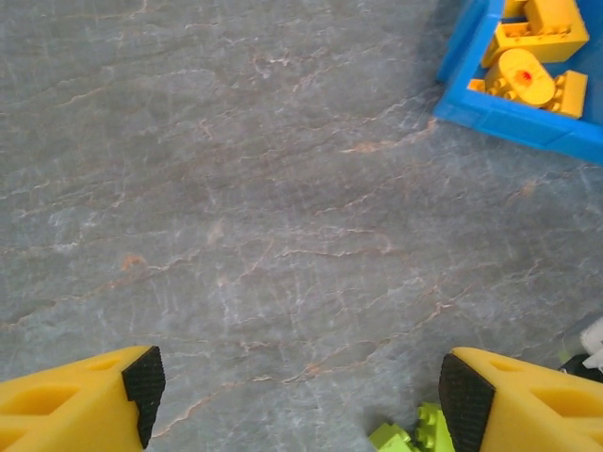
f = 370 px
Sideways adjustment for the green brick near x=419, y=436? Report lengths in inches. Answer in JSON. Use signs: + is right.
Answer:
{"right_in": 3.6}
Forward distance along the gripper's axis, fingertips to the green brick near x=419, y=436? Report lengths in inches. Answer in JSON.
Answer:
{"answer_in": 4.6}
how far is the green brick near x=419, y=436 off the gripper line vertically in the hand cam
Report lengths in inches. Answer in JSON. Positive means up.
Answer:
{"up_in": -7.7}
